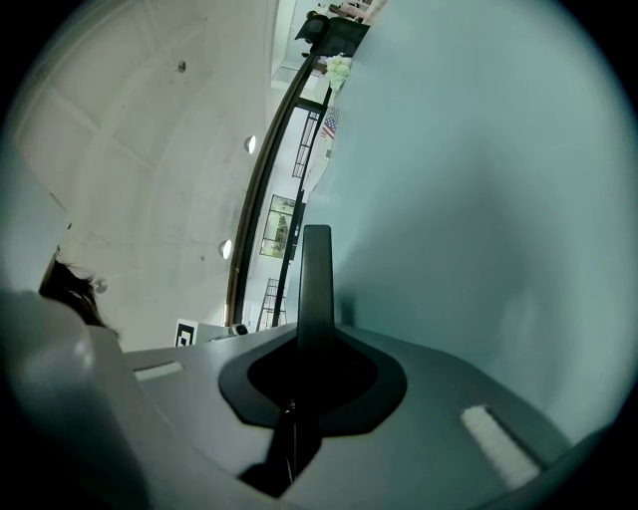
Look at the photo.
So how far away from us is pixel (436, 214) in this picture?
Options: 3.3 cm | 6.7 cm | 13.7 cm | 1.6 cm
6.7 cm
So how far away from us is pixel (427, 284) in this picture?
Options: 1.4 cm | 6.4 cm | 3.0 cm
6.4 cm
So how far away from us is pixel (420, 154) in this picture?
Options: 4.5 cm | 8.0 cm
8.0 cm
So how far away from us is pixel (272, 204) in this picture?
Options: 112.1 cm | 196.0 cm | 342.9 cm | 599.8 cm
599.8 cm
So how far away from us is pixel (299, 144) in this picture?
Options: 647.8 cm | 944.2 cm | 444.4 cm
444.4 cm
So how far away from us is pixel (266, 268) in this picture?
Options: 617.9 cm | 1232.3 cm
617.9 cm
